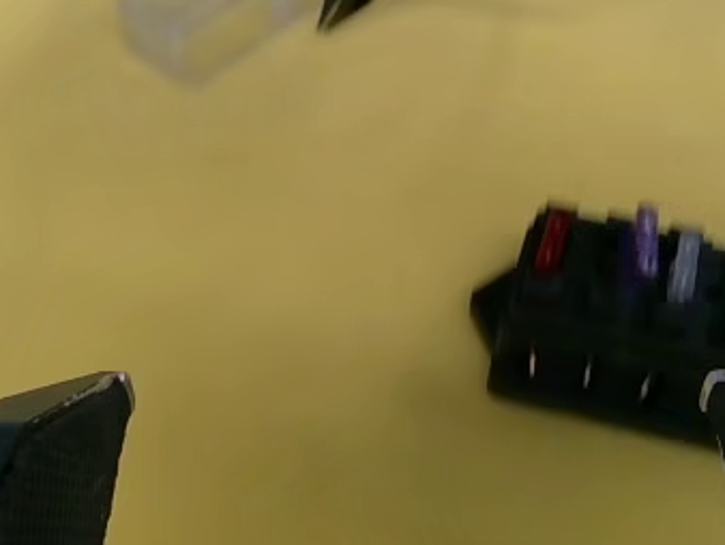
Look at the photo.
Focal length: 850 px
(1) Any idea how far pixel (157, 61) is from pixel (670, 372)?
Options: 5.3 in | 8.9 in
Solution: 8.9 in
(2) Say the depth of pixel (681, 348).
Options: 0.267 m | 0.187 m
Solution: 0.187 m
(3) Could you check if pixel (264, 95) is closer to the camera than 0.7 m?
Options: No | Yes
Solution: Yes
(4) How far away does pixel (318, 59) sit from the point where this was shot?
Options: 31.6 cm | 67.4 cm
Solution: 31.6 cm
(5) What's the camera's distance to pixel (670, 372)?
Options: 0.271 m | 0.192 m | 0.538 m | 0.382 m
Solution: 0.192 m
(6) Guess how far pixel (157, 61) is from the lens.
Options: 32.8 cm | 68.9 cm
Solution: 32.8 cm
